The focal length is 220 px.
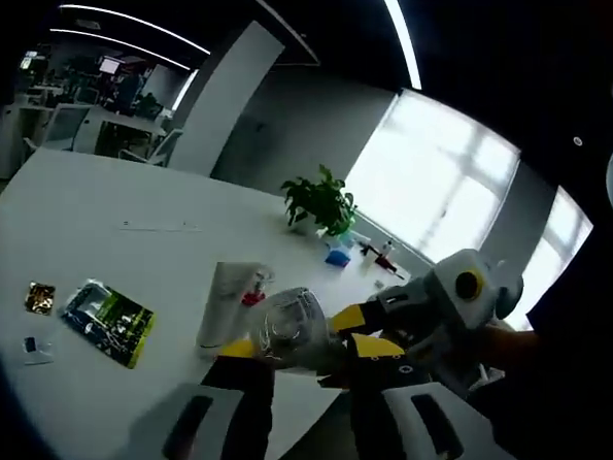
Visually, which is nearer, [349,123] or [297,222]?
[297,222]

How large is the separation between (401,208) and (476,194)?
3.029ft

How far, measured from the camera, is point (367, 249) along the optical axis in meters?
1.552

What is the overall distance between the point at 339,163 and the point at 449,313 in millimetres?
2645

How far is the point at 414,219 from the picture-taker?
2210 millimetres

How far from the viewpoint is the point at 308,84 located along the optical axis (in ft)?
9.431

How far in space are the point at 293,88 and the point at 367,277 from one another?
3.250 metres

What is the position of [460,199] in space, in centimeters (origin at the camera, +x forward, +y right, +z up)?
(193.2, 166.3, 34.7)

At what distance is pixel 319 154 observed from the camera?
2749mm

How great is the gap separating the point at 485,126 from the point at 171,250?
298.5 centimetres

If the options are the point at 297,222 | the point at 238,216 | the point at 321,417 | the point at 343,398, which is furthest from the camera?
the point at 297,222

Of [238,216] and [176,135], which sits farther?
[176,135]

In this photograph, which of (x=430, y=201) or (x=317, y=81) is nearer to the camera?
(x=430, y=201)

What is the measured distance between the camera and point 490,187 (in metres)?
1.724

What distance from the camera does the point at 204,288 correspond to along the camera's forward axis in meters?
0.419

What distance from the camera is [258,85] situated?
2.587 meters

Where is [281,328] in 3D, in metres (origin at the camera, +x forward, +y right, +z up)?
(0.091, -0.011, -0.044)

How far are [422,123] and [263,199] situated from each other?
2.147 metres

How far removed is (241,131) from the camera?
11.284 ft

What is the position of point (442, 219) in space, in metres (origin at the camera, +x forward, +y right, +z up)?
(2.040, 1.474, 0.129)

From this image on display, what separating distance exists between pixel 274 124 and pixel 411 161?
6.916 ft

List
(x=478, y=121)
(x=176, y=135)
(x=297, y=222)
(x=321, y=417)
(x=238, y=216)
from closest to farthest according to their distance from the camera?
(x=321, y=417)
(x=238, y=216)
(x=297, y=222)
(x=176, y=135)
(x=478, y=121)

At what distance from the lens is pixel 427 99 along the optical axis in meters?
2.073
